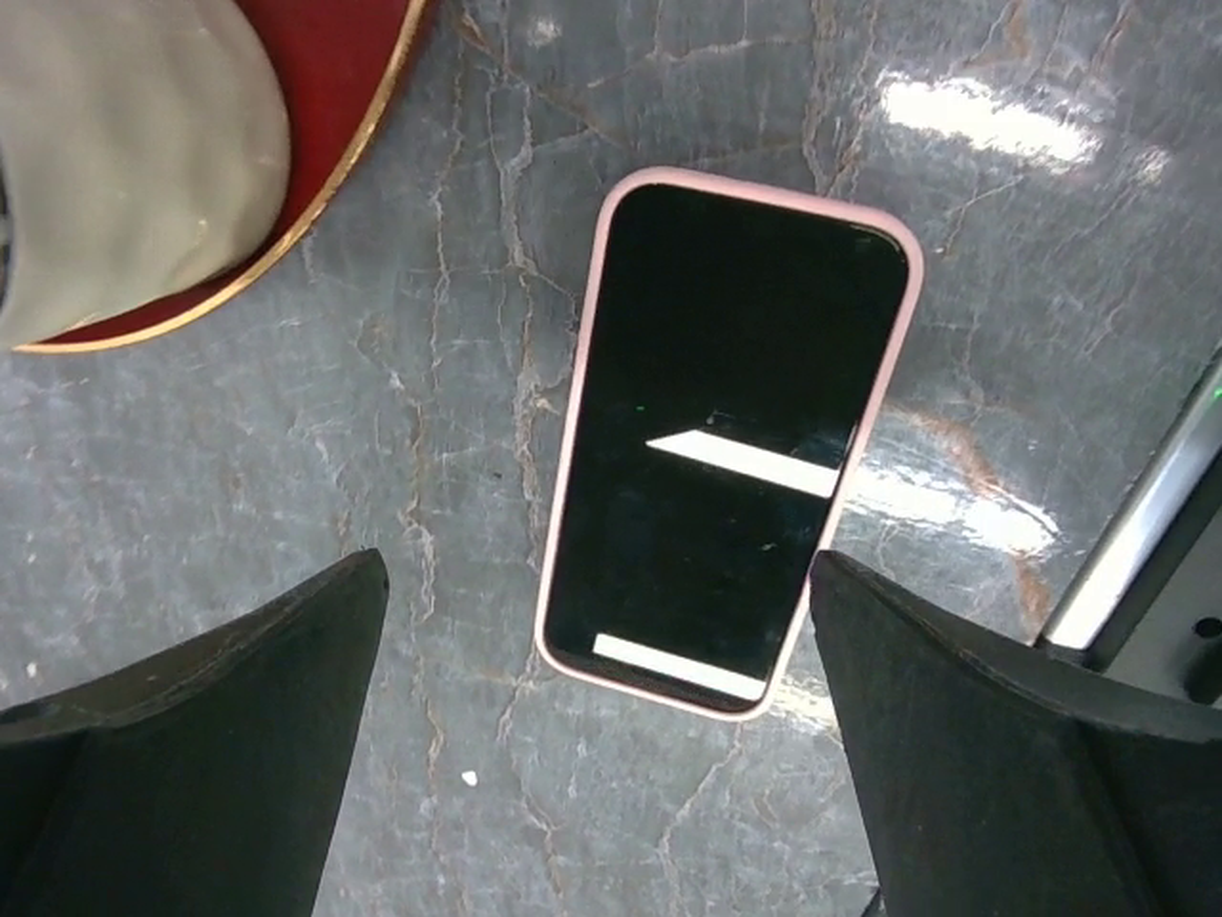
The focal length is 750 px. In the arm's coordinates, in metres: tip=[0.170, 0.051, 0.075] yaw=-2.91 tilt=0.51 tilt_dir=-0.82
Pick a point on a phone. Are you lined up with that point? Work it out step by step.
Phone: pixel (726, 440)
Going straight down, the gripper lands at: (655, 452)
Offset right in the picture ≈ 0.019 m
Offset up in the picture ≈ 0.006 m
Picture right, in the arm's axes = (cos(yaw), sin(yaw)) = (cos(-2.91), sin(-2.91)) = (-0.973, -0.230)
Picture up, in the arm's axes = (-sin(yaw), cos(yaw)) = (0.230, -0.973)
Move = offset right * picture right + offset up * picture up = 0.019 * (-0.973, -0.230) + 0.006 * (0.230, -0.973) = (-0.017, -0.010) m
Goal = tip + move = (0.170, 0.051) + (-0.017, -0.010) = (0.153, 0.041) m
Length of the move = sqrt((-0.017)^2 + (-0.010)^2) = 0.01972 m
Lined up (within 0.02 m)? 0.01972 < 0.02, so yes
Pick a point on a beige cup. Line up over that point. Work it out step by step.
Beige cup: pixel (113, 151)
Going straight down, the gripper lands at: (655, 452)
Offset right in the picture ≈ -0.091 m
Offset up in the picture ≈ 0.076 m
Picture right, in the arm's axes = (cos(yaw), sin(yaw)) = (cos(-2.91), sin(-2.91)) = (-0.973, -0.230)
Picture up, in the arm's axes = (-sin(yaw), cos(yaw)) = (0.230, -0.973)
Move = offset right * picture right + offset up * picture up = -0.091 * (-0.973, -0.230) + 0.076 * (0.230, -0.973) = (0.106, -0.053) m
Goal = tip + move = (0.170, 0.051) + (0.106, -0.053) = (0.276, -0.002) m
Length of the move = sqrt(0.106^2 + (-0.053)^2) = 0.119 m
Already lined up (within 0.02 m)? 0.119 >= 0.02, so no
